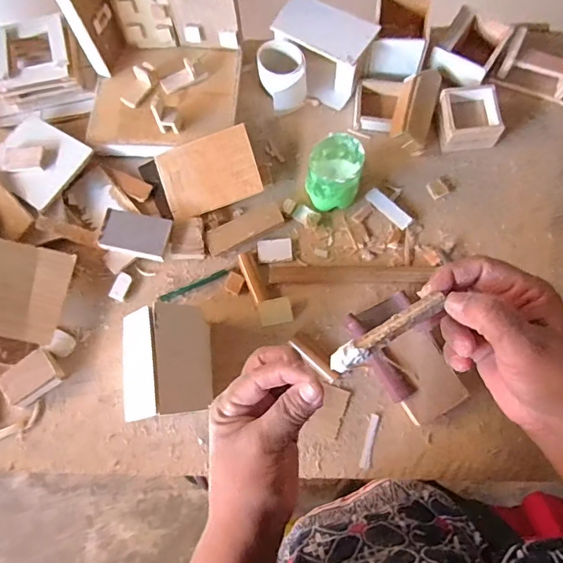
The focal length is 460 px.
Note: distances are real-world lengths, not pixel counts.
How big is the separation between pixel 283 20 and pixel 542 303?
1.449ft

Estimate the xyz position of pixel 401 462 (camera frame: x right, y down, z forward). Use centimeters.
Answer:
(12.0, 18.2, 45.2)

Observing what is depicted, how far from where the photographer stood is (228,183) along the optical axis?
533 mm

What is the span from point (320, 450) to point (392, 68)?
451 mm

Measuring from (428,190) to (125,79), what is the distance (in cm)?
39.1

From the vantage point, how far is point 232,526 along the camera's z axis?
28.6cm

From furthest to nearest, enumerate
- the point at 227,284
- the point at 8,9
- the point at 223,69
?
the point at 8,9 → the point at 223,69 → the point at 227,284

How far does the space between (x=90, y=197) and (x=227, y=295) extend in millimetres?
208

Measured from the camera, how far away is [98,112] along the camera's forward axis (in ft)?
1.836

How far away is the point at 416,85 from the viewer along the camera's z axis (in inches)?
21.67

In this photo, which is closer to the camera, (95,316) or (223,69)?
(95,316)

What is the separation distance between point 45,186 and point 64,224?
0.051 metres

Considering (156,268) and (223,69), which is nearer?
(156,268)

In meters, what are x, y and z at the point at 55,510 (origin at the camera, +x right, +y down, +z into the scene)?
(-0.631, 0.640, 1.218)

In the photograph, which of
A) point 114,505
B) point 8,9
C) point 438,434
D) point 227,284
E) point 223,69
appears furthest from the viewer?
point 114,505

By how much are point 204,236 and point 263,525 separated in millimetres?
316

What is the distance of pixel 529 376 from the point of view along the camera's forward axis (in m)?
0.266

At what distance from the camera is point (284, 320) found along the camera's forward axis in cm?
49.6

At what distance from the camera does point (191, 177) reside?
1.758 feet

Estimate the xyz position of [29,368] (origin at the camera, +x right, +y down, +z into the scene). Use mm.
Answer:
(-263, 91, 463)

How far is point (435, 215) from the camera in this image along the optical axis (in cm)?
54.1

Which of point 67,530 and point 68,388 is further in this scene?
point 67,530

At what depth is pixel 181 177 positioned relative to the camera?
0.537m
